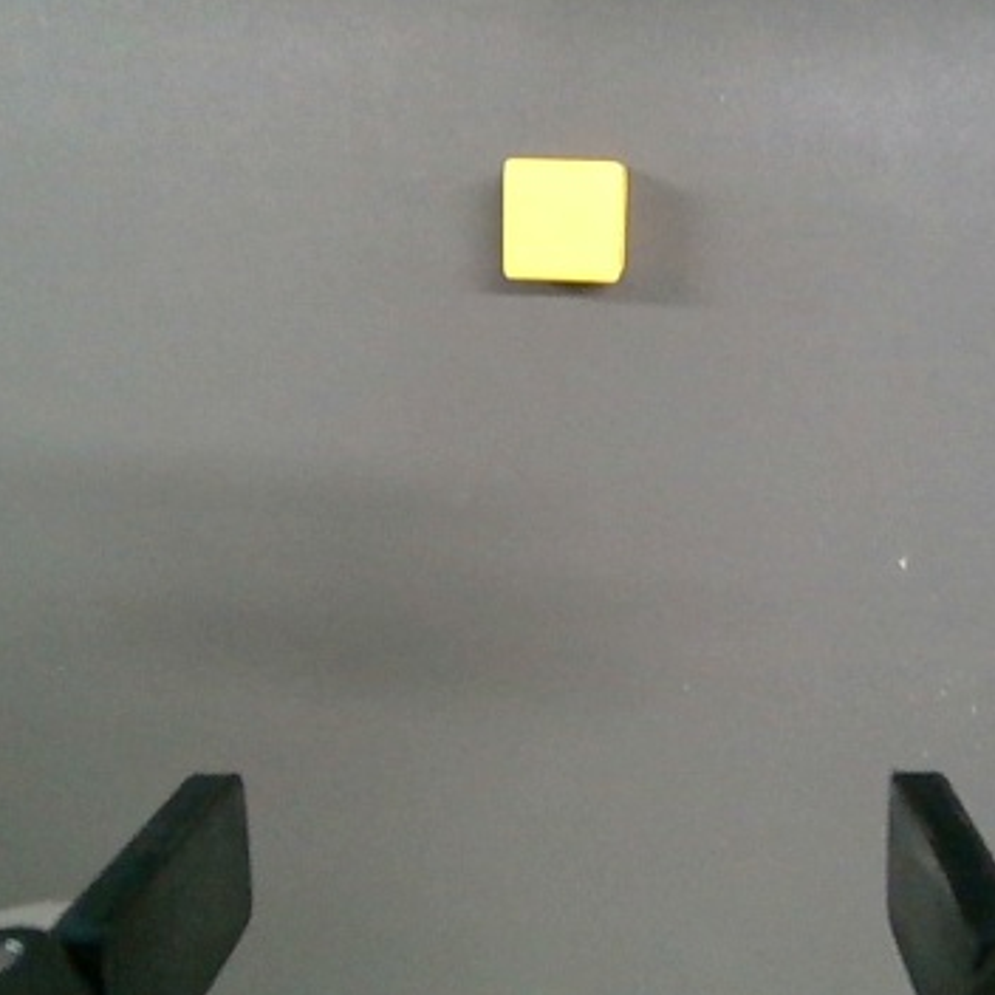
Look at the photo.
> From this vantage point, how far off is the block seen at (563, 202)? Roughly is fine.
roughly 46 centimeters
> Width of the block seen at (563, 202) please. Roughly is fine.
roughly 5 centimeters
